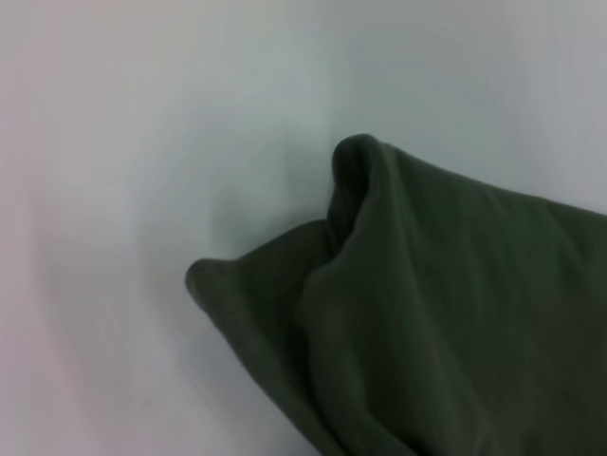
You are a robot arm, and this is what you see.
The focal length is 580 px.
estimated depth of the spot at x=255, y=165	26 cm
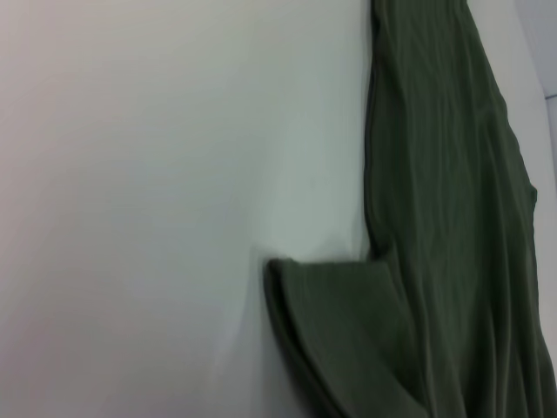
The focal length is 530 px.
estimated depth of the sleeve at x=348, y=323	23 cm
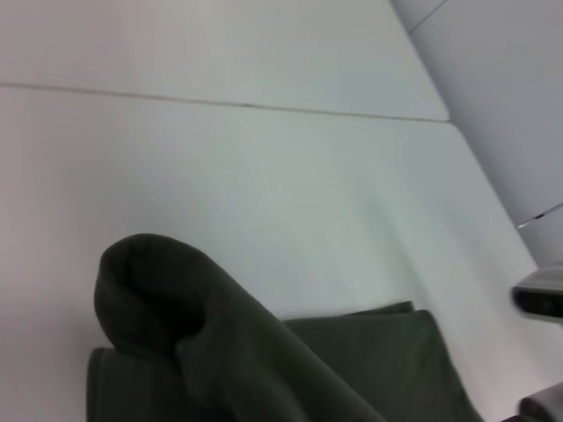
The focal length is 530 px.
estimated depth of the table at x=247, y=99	56 cm
